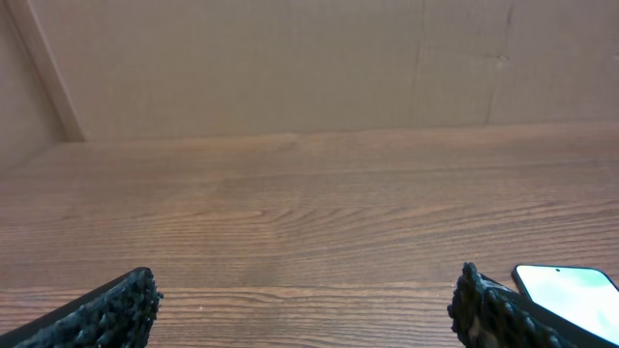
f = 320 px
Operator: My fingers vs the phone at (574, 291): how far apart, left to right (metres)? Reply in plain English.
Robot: Centering the tool tip on the phone at (574, 291) calls for a sideways translation of 0.227m to the right.
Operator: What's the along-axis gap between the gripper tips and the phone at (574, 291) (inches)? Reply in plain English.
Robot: The phone at (574, 291) lies ahead of the gripper tips, along the gripper axis, by 4.9in.
